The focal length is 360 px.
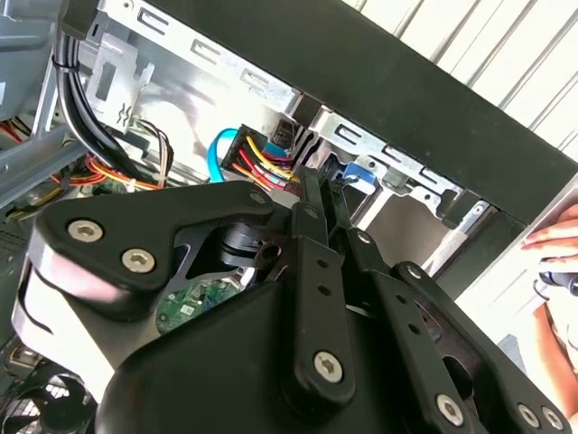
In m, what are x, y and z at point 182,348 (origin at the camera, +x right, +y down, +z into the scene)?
(-0.018, 0.023, 0.061)

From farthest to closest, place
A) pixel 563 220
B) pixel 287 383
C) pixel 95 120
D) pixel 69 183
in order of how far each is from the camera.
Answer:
pixel 563 220 → pixel 69 183 → pixel 95 120 → pixel 287 383

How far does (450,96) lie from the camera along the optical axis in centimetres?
14.9

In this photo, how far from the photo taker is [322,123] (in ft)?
0.519

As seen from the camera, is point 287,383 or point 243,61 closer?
point 287,383

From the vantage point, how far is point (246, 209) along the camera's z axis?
0.343ft

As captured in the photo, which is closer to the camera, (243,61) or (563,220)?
(243,61)

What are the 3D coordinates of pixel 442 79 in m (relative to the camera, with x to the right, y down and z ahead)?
(0.063, -0.056, 0.146)

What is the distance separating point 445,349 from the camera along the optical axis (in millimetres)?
101

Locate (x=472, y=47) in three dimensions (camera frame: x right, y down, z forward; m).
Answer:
(0.158, -0.143, 0.302)

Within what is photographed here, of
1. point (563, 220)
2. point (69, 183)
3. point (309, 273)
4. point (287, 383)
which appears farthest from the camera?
point (563, 220)

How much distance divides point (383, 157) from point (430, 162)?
0.021m

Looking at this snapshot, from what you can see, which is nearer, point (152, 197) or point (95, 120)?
point (152, 197)

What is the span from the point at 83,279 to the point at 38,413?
0.382m

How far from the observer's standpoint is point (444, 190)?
0.185m

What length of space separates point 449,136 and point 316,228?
0.085m

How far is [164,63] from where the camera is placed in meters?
0.300

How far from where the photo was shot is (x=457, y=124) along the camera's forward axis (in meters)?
0.154

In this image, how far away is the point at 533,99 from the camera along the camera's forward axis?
32.3 cm

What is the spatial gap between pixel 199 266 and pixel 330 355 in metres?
0.054

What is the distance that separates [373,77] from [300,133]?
0.446ft

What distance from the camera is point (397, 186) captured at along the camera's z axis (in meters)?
0.187

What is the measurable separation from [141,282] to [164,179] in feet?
0.742
